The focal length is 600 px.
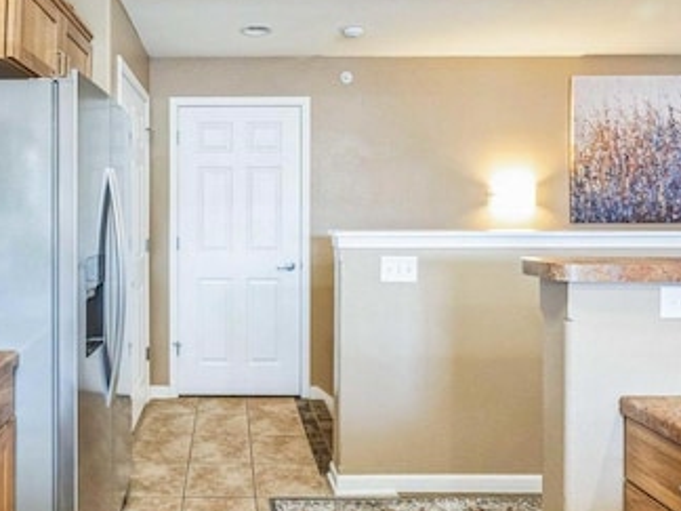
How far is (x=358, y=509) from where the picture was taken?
9.27ft

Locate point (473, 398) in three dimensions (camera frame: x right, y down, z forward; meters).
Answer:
(0.61, 0.68, 3.12)

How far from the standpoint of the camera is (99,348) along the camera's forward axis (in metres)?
2.03

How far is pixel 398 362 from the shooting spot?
3020 mm

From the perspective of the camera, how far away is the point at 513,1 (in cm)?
334

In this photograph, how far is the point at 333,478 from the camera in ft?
9.99

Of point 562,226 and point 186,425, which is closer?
point 186,425

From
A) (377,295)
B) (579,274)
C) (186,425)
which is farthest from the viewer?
(186,425)

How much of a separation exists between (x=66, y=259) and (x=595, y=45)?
3.90m

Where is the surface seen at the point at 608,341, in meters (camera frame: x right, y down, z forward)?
(0.62, 0.20, 1.61)

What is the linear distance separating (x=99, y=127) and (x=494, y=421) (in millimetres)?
2314

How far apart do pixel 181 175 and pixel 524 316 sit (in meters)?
2.39

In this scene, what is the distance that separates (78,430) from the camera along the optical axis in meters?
1.80

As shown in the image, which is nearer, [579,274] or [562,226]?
[579,274]

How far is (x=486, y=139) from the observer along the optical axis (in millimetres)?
4547

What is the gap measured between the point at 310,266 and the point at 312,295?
214 millimetres

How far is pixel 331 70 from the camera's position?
431 centimetres

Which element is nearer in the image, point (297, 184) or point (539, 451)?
point (539, 451)

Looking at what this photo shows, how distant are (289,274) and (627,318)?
2.90 metres

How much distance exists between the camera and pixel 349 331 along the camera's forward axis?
9.71ft

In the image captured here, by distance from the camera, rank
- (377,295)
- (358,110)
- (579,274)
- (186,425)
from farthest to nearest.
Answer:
(358,110) → (186,425) → (377,295) → (579,274)

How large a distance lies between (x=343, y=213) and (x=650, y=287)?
9.51ft

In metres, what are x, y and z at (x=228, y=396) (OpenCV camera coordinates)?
(-0.83, 1.00, 4.29)
